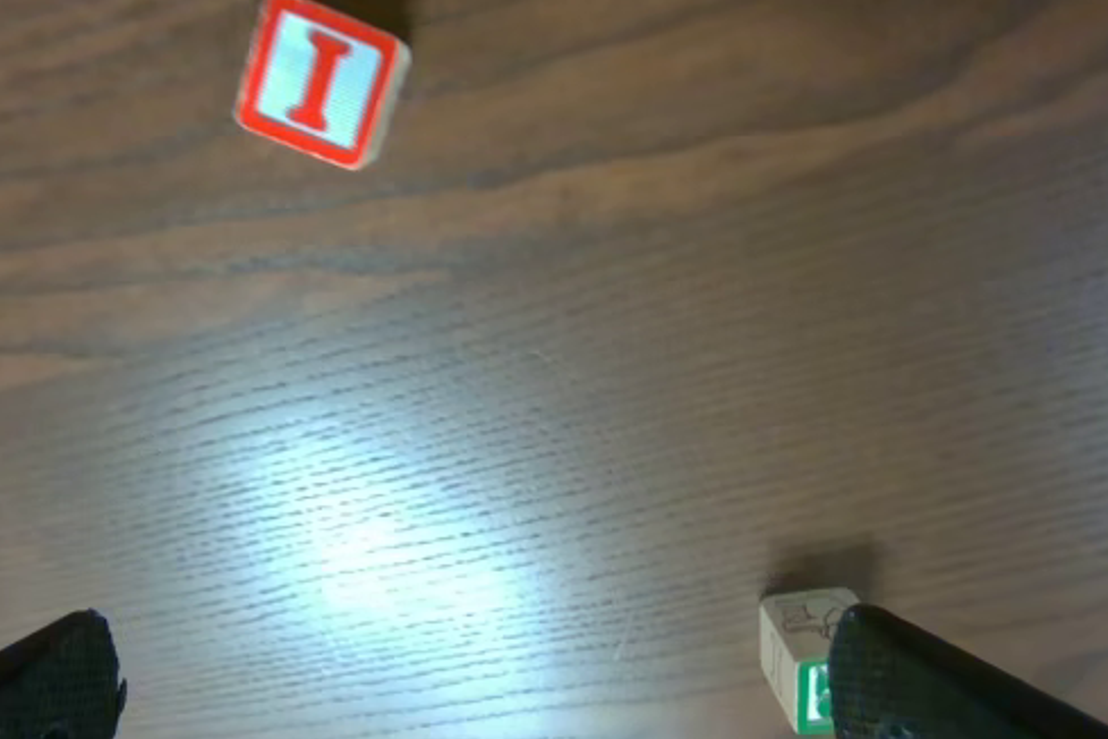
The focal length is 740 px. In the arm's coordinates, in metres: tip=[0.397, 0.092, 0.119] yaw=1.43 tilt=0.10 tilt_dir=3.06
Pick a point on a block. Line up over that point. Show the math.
Block: pixel (327, 62)
Spot straight below the gripper: (464, 373)
Offset right in the image: about -0.031 m
Offset up in the image: about 0.081 m
Image right, in the arm's axes = (cos(yaw), sin(yaw)) = (cos(1.43), sin(1.43)) = (0.140, 0.990)
Image up, in the arm's axes = (-sin(yaw), cos(yaw)) = (-0.990, 0.140)
Move = offset right * image right + offset up * image up = -0.031 * (0.140, 0.990) + 0.081 * (-0.990, 0.140) = (-0.085, -0.019) m
New position = tip + move = (0.397, 0.092) + (-0.085, -0.019) = (0.312, 0.073) m
Distance to move = sqrt((-0.085)^2 + (-0.019)^2) = 0.087 m
Lined up before the move (within 0.02 m)? 0.087 >= 0.02, so no
